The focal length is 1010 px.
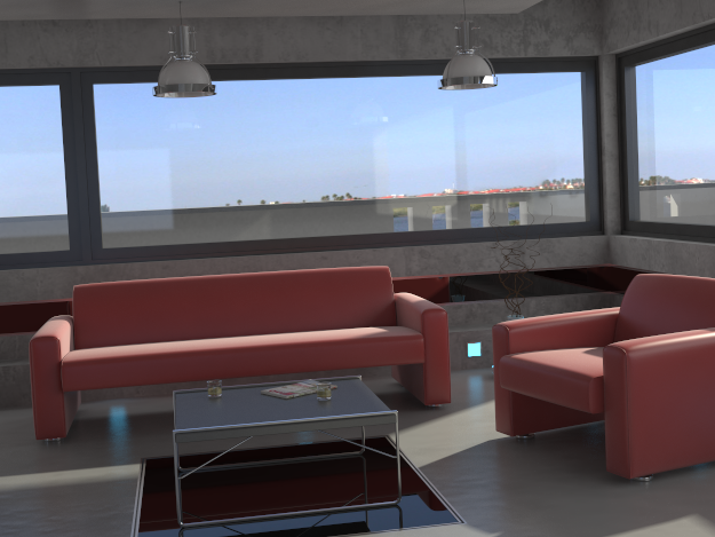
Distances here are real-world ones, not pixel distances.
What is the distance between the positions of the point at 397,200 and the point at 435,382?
6.98 feet

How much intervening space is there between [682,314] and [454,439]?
57.2 inches

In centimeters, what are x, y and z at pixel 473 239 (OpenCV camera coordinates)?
(95, -24, 831)

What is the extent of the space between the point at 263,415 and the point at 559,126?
4.63 metres

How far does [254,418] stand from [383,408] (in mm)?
608

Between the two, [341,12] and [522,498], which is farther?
[341,12]

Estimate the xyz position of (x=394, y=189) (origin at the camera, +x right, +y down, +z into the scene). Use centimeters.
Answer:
(30, -64, 824)

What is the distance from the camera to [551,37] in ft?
27.0

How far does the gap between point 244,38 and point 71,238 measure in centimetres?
202

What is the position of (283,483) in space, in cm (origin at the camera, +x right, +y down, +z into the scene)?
(-37, 108, 514)

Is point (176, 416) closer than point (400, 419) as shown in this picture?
Yes

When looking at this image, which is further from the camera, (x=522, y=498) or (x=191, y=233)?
(x=191, y=233)

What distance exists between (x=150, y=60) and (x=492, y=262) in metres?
3.14

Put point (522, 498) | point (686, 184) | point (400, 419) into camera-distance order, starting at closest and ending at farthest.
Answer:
point (522, 498)
point (400, 419)
point (686, 184)

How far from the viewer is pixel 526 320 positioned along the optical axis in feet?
18.8

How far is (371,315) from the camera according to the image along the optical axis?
721 centimetres

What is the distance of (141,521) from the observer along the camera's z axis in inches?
184

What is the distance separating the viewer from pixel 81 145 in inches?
303

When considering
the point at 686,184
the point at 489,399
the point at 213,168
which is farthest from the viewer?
the point at 213,168

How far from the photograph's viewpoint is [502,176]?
8.39 meters

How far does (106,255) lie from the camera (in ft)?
25.7

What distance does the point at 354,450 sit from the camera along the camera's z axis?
5.71 m

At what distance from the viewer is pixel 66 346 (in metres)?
6.46
